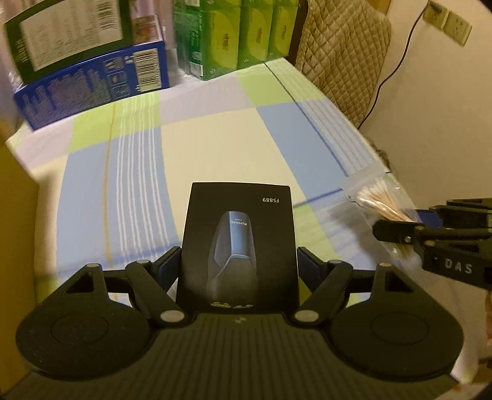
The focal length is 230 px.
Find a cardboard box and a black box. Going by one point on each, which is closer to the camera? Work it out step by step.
Cardboard box: pixel (255, 18), depth ≈ 32.6 cm
Black box: pixel (238, 256), depth ≈ 13.9 cm
Depths: 13.9 < 32.6
Answer: black box
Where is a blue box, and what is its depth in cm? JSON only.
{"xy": [134, 70], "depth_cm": 29.3}
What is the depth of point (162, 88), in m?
0.343
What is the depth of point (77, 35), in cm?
20.0
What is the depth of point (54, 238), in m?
0.195
